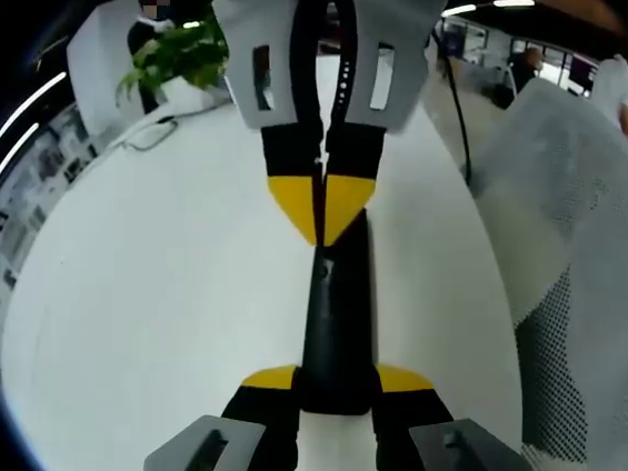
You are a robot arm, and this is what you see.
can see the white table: yes
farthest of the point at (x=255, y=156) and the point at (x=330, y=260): the point at (x=255, y=156)
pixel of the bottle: no bottle visible
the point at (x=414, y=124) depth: 317 mm
